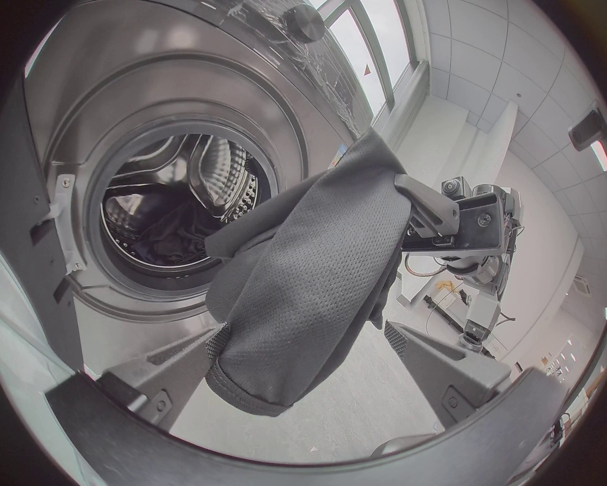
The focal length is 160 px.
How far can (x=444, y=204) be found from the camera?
0.341ft

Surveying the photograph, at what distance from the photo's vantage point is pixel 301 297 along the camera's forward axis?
0.084 metres

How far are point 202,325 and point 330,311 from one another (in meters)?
0.444

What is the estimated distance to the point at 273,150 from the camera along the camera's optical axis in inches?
9.40

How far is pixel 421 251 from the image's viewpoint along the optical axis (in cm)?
14.9

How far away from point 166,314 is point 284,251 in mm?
354

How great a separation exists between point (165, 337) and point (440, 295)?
277.8 cm

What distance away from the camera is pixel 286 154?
0.850 ft

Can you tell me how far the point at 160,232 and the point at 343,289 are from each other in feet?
1.365

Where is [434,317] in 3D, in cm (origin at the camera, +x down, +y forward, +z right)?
(103.3, 176.9, 180.6)

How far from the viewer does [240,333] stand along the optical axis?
0.089 metres

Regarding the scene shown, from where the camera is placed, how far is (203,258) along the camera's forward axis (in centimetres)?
35.8

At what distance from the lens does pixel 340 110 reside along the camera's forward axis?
0.247m

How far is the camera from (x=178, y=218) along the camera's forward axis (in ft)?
1.098

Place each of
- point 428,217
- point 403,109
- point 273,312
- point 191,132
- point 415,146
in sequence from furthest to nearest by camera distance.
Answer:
1. point 415,146
2. point 403,109
3. point 191,132
4. point 428,217
5. point 273,312

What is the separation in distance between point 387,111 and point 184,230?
7.929ft

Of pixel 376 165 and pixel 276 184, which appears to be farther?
pixel 276 184

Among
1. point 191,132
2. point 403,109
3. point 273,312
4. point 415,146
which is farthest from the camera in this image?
point 415,146

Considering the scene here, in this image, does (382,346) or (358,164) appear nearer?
(358,164)

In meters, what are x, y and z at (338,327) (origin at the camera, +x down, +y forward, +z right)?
(0.045, 0.081, 0.018)

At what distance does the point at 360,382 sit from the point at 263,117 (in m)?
0.969

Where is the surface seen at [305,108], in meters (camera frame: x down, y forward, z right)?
(-0.208, 0.211, 0.004)

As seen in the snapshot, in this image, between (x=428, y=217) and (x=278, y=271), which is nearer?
(x=278, y=271)
